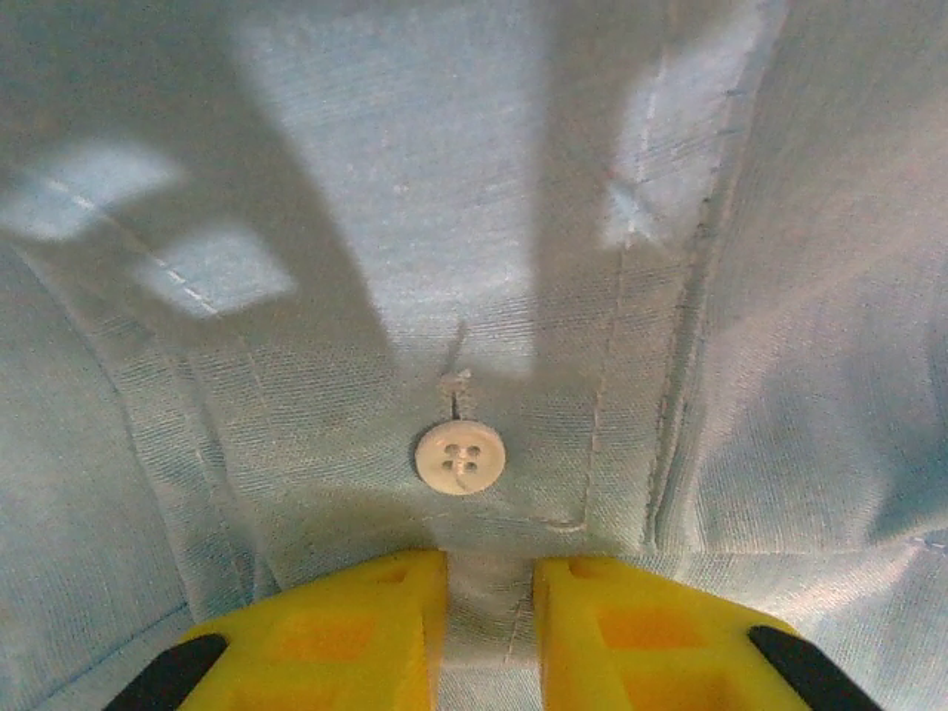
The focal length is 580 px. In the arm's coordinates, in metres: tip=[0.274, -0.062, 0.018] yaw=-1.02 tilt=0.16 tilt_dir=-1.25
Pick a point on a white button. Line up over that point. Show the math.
White button: pixel (459, 455)
Spot straight below the gripper: (484, 571)
Offset right in the image ~ -0.003 m
Offset up in the image ~ 0.025 m
Image right, in the arm's axes = (cos(yaw), sin(yaw)) = (cos(-1.02), sin(-1.02)) = (0.523, -0.852)
Image up, in the arm's axes = (-sin(yaw), cos(yaw)) = (0.852, 0.523)
Move = offset right * image right + offset up * image up = -0.003 * (0.523, -0.852) + 0.025 * (0.852, 0.523) = (0.020, 0.016) m
Target = tip + move = (0.274, -0.062) + (0.020, 0.016) = (0.294, -0.046) m
Distance to move = sqrt(0.020**2 + 0.016**2) = 0.026 m
Lined up before the move (within 0.02 m)? 0.026 >= 0.02, so no
